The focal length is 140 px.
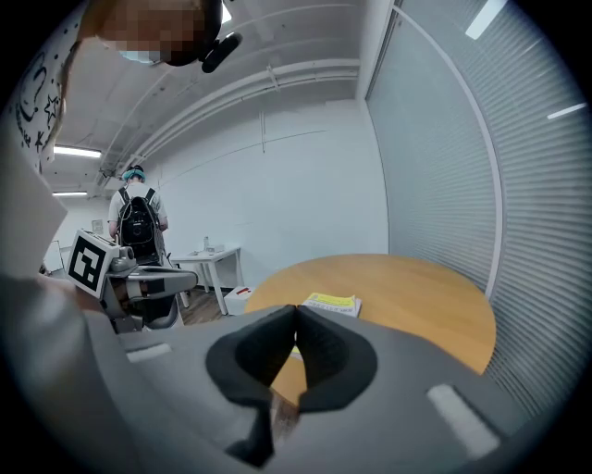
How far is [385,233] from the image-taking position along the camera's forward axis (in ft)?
5.294

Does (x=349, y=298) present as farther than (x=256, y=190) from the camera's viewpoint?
No

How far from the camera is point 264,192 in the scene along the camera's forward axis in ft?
6.011

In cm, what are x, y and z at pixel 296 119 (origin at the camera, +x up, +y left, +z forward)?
(165.5, 0.3, 163.7)

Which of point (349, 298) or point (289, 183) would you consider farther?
point (289, 183)

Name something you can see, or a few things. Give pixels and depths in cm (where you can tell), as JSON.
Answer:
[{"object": "backpack", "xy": [140, 220]}, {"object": "white side table", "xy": [209, 257], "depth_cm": 144.8}, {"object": "book", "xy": [331, 302], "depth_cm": 45.9}]

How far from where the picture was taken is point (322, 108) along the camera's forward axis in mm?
1556

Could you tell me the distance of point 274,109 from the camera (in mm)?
1662

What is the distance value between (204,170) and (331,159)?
6.632 ft

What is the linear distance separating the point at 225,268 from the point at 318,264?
5.865 ft

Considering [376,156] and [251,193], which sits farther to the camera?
[251,193]

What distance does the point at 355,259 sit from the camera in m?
0.907

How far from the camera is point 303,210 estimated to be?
177.5cm

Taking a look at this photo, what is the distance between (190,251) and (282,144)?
2.397 m

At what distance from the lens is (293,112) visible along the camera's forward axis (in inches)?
64.10

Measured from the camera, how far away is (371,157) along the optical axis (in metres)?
1.540

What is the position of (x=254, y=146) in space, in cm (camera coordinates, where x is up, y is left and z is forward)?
(130.7, 60.9, 177.8)

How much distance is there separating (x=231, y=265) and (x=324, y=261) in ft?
5.438
